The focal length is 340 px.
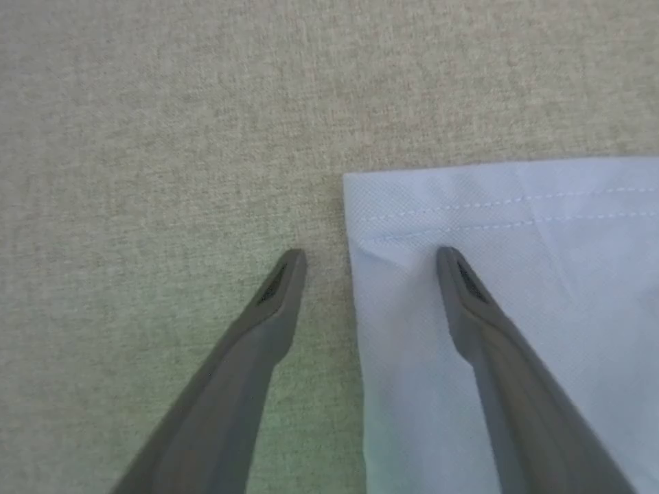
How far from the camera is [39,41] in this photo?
11.0 centimetres

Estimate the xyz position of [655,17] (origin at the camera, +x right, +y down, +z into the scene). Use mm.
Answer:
(93, -66, 81)

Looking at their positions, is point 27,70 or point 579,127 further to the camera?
point 27,70

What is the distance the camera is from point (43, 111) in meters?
0.108

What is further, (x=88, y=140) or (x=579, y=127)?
(x=88, y=140)

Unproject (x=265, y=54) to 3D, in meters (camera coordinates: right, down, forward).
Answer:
(-0.019, -0.057, 0.097)

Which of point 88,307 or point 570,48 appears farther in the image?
point 88,307

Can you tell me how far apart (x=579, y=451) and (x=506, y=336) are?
0.90 inches

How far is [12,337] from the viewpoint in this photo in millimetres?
109

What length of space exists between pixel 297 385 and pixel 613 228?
0.101 meters

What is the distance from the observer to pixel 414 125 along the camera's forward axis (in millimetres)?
90

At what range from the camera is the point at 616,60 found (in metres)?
0.082

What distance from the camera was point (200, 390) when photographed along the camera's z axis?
2.57 inches

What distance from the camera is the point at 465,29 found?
0.088 meters

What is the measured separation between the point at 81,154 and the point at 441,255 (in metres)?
0.112

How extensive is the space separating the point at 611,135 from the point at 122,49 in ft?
0.480

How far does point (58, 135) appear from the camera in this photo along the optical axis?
0.107 m

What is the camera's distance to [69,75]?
107 millimetres

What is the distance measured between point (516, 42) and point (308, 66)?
0.059 metres

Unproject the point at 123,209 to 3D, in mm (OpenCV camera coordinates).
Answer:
(-60, -11, 102)

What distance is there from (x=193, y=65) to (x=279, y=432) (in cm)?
11.0
